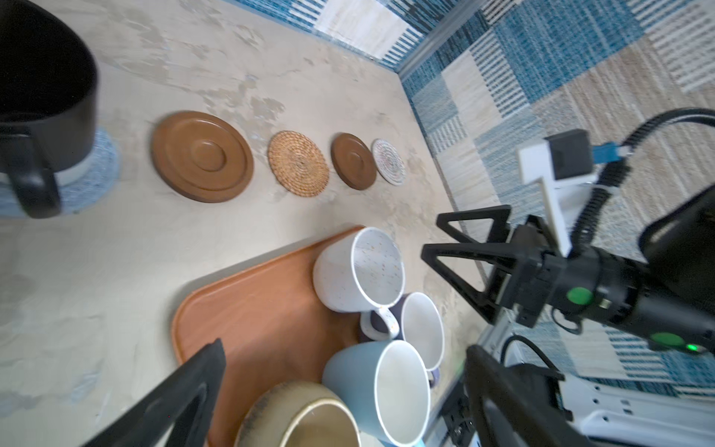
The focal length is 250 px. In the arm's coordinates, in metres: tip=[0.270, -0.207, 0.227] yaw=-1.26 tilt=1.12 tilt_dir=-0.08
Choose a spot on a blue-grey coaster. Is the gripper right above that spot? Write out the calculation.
Blue-grey coaster: at (90, 187)
Where the gripper would land: (202, 367)
Offset right in the image ≈ -0.129 m
Offset up in the image ≈ 0.132 m
Image right, in the arm's axes = (cos(yaw), sin(yaw)) = (cos(-1.26), sin(-1.26)) = (0.306, -0.952)
Image up, in the arm's axes = (-sin(yaw), cos(yaw)) = (0.952, 0.306)
Move = offset right × image right + offset up × image up = -0.129 × (0.306, -0.952) + 0.132 × (0.952, 0.306) = (0.086, 0.163) m
Goal = tip + move = (0.270, -0.207) + (0.086, 0.163) = (0.356, -0.044) m
Length of the move = √(0.086² + 0.163²) = 0.184 m
Lined up (within 0.02 m)? 0.184 ≥ 0.02, so no
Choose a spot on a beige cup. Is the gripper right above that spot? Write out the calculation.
Beige cup: at (299, 415)
Where the gripper would land: (202, 367)
Offset right in the image ≈ 0.055 m
Offset up in the image ≈ -0.030 m
Image right, in the arm's axes = (cos(yaw), sin(yaw)) = (cos(-1.26), sin(-1.26)) = (0.306, -0.952)
Image up, in the arm's axes = (-sin(yaw), cos(yaw)) = (0.952, 0.306)
Move = offset right × image right + offset up × image up = 0.055 × (0.306, -0.952) + (-0.030) × (0.952, 0.306) = (-0.012, -0.062) m
Goal = tip + move = (0.270, -0.207) + (-0.012, -0.062) = (0.258, -0.269) m
Length of the move = √((-0.012)² + (-0.062)²) = 0.063 m
Lined up (within 0.02 m)? 0.063 ≥ 0.02, so no
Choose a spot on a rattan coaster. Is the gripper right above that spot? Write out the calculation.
Rattan coaster: at (299, 166)
Where the gripper would land: (202, 367)
Offset right in the image ≈ 0.070 m
Offset up in the image ≈ 0.255 m
Image right, in the arm's axes = (cos(yaw), sin(yaw)) = (cos(-1.26), sin(-1.26)) = (0.306, -0.952)
Image up, in the arm's axes = (-sin(yaw), cos(yaw)) = (0.952, 0.306)
Move = offset right × image right + offset up × image up = 0.070 × (0.306, -0.952) + 0.255 × (0.952, 0.306) = (0.264, 0.011) m
Goal = tip + move = (0.270, -0.207) + (0.264, 0.011) = (0.534, -0.196) m
Length of the move = √(0.264² + 0.011²) = 0.264 m
Lined up (within 0.02 m)? 0.264 ≥ 0.02, so no
